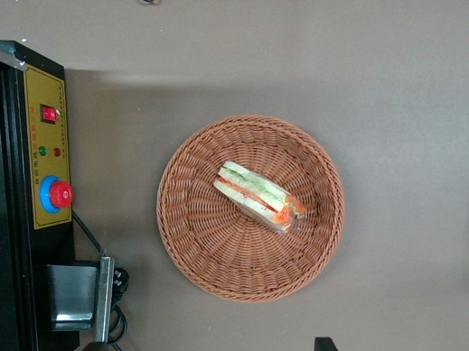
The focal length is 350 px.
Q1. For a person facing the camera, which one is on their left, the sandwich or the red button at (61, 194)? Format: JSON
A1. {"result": "the sandwich"}

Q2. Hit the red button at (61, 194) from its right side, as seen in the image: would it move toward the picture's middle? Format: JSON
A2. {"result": "no"}

